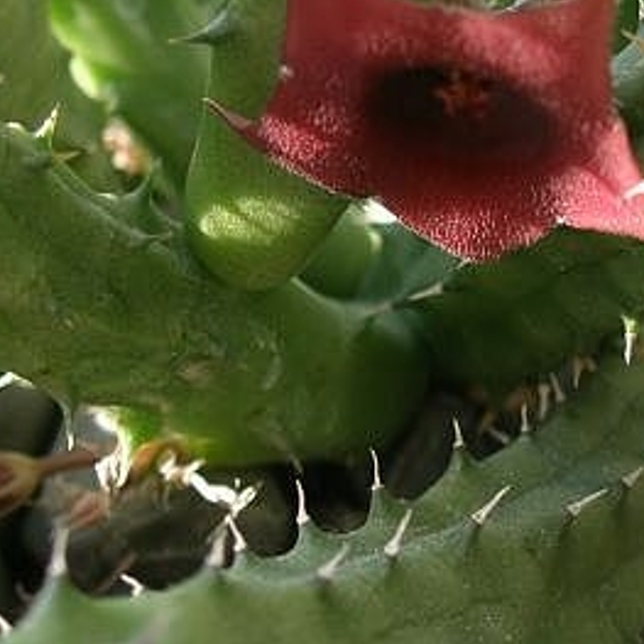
Q1. What depth does the camera see the dark maroon flower center at <456, 116> at?
A1. 18.5 cm

Q2. Please compute the straight-line distance between the five-pointed flower at <456, 111> and the dark maroon flower center at <456, 116>.
A2. 0.1 cm

Q3. How do point <96, 67> and point <486, 59> compare, which is closer to the camera?
A3. Point <486, 59>

Q4. Please compute the straight-line distance between point <94, 317> and point <96, 67>.
A4. 4.9 cm

Q5. If you stretched a string from point <486, 59> straight to point <179, 287>, how long would it be?
A5. 4.4 cm

Q6. Does the five-pointed flower at <456, 111> lie beyond 8.6 cm of the camera?
A6. Yes

